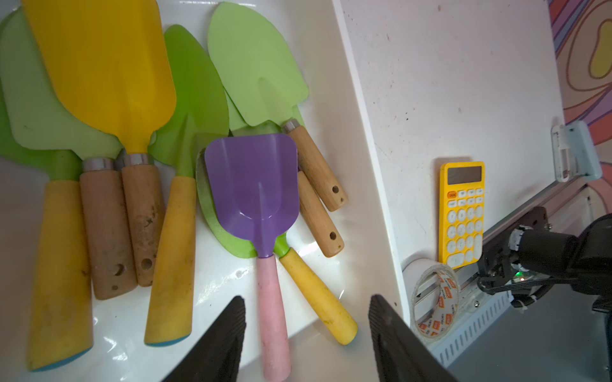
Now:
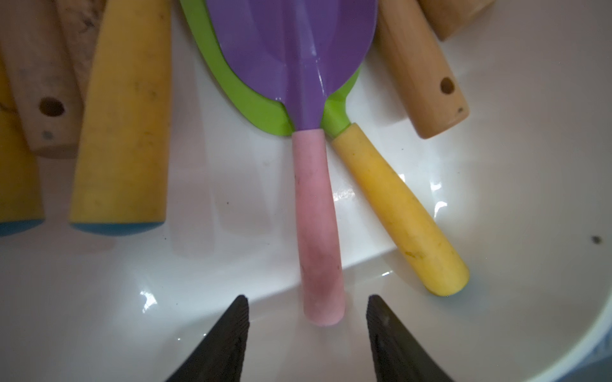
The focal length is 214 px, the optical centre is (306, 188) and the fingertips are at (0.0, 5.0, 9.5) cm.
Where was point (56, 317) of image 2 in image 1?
out of view
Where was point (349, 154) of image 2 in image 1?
[289, 267]
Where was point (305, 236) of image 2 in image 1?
[265, 322]
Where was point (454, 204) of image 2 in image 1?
[349, 285]
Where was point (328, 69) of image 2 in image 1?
[277, 223]
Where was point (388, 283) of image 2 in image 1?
[317, 341]
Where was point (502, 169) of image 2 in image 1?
[364, 269]
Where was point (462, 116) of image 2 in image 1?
[341, 249]
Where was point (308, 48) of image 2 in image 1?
[267, 216]
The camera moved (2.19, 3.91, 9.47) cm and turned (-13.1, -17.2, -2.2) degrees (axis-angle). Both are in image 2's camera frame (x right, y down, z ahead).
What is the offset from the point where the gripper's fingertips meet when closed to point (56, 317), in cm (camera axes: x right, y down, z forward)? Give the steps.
Same point in image 1: out of view, so can't triangulate
Depth ≈ 10.1 cm
Right of the camera ≈ -11.9 cm
Down from the camera ≈ 5.7 cm
Offset = (right, down, depth) − fingertips = (-11.9, 5.7, 10.1) − (0.0, 5.0, 9.5) = (-11.9, 0.7, 0.6) cm
Would closing now pinch that exact spot? no
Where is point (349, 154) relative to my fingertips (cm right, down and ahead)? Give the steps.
Same point in image 1: (289, 267)
Lens distortion: small, but non-square pixels can throw off triangulation
Depth ≈ 10.9 cm
Right of the camera = (x − centre x) × depth / focal length = (349 − 306) × 10.9 / 214 = 2.2 cm
Down from the camera = (y − centre y) × depth / focal length = (154 − 188) × 10.9 / 214 = -1.7 cm
Offset = (right, down, depth) − fingertips = (2.2, -1.7, 10.9) − (0.0, 5.0, 9.5) = (2.2, -6.7, 1.4) cm
Would closing now pinch that exact spot? no
